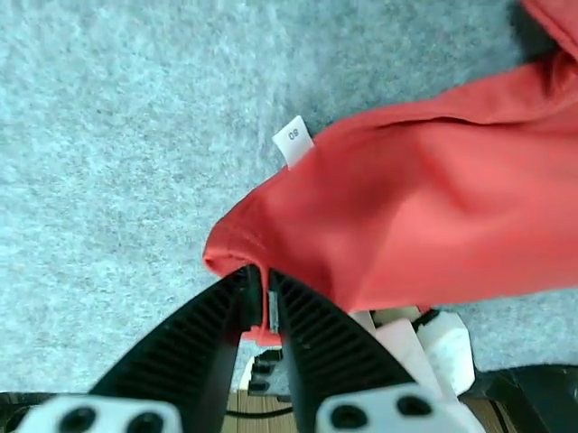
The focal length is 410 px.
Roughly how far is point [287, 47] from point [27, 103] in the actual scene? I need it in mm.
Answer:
100
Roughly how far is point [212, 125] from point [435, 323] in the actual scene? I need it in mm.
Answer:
165
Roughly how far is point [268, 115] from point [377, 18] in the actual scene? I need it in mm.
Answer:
54
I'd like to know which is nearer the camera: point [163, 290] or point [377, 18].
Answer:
point [377, 18]
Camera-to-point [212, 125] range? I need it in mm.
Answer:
166
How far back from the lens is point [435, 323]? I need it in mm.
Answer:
232
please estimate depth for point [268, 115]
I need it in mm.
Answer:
166
